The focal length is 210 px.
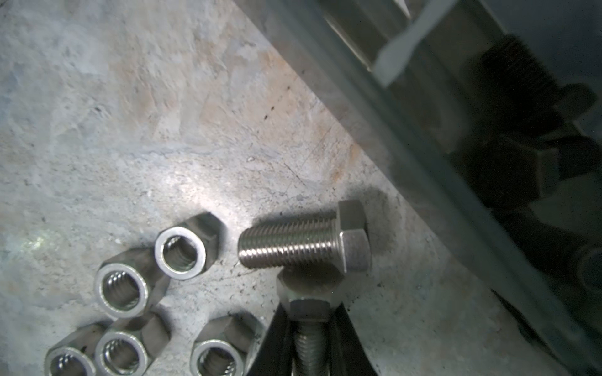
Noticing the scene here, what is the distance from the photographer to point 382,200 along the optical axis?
0.296ft

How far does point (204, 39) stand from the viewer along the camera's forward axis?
0.279 ft

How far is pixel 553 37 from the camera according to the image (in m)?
0.076

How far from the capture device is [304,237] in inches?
3.05

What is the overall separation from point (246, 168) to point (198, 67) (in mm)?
43

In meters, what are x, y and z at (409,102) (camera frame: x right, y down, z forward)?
(0.039, -0.030, 0.082)

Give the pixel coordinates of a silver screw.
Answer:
(308, 304)

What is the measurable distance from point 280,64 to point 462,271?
113 millimetres

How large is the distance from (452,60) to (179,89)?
0.353 ft

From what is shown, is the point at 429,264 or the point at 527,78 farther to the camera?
the point at 429,264

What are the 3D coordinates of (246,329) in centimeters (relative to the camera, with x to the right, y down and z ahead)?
(-2.9, 6.3, 9.8)

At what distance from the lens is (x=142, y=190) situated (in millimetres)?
94

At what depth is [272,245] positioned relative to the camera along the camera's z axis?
0.079m

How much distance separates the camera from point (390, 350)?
99mm

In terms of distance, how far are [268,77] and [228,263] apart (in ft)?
0.255

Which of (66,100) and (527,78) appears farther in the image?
(66,100)

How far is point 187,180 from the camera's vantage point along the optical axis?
0.303 ft
